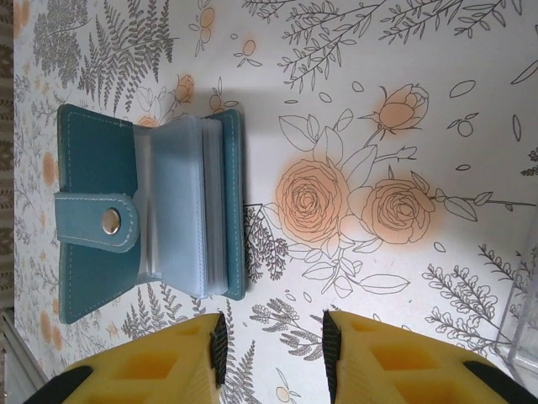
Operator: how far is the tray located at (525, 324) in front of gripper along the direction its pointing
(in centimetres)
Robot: 0.9cm
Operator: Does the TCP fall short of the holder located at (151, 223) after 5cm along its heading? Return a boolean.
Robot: True
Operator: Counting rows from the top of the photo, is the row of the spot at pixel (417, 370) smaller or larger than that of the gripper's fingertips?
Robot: Larger
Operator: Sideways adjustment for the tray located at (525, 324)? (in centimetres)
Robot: Right: 8.2cm
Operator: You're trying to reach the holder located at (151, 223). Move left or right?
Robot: Left
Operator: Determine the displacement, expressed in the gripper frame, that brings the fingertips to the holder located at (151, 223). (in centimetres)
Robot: Left: 7.2cm / down: 2.3cm / forward: 10.3cm
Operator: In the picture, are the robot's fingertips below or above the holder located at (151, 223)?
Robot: Below
